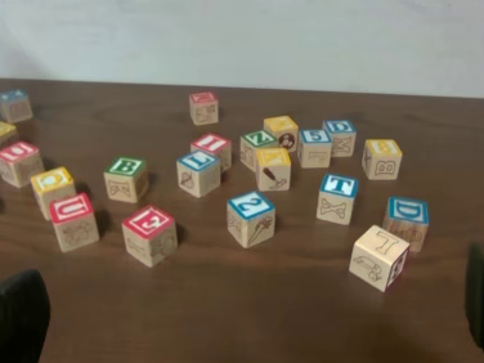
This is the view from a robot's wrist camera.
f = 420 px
Measured against the claw, the red-lettered cube at pixel column 148, row 227 lies left.
In this image, the depth of the red-lettered cube at pixel column 148, row 227 is roughly 314mm.
Counting only the direction the gripper points, the blue-lettered cube at pixel column 251, row 209 is ahead of the jaw tips by 213mm.
